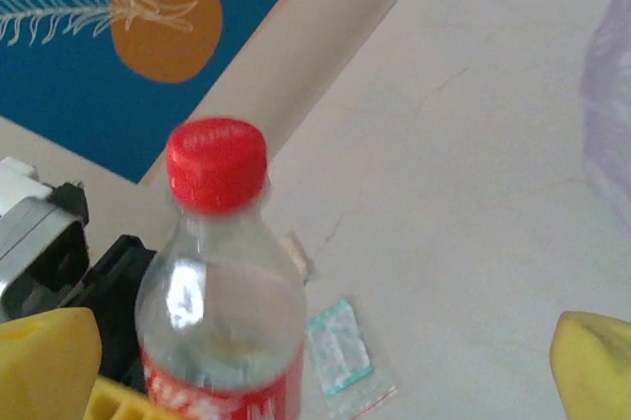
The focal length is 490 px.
Depth comparison of the red-capped bottle at [220, 307] and the red cap at [215, 154]: the farther is the red-capped bottle.
The real width of the red cap at [215, 154] is roughly 0.028 meters.
